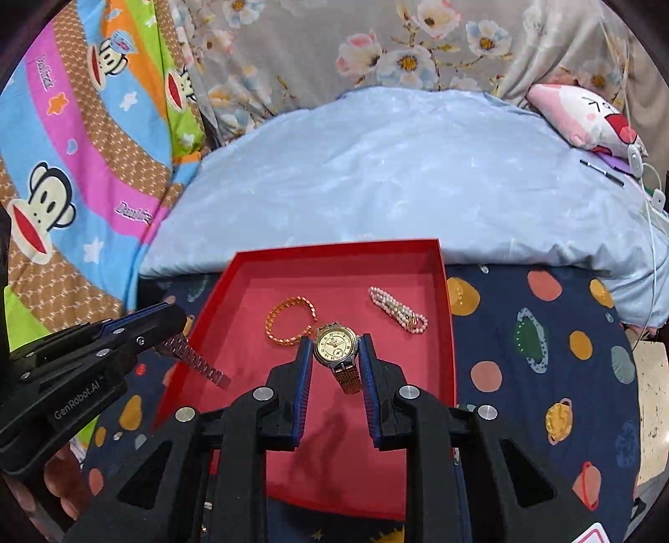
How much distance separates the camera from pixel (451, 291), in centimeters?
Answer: 25.4 cm
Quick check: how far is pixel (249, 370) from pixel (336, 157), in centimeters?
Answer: 42.0 cm
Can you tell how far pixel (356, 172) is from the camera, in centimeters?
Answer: 41.5 cm
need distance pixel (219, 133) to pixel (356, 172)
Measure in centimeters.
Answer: 80.6 cm
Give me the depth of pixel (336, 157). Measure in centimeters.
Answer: 47.7 cm
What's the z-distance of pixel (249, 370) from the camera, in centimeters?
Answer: 24.5 cm
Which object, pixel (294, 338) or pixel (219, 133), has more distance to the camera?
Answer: pixel (219, 133)
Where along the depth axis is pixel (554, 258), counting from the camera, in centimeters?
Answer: 22.6 cm
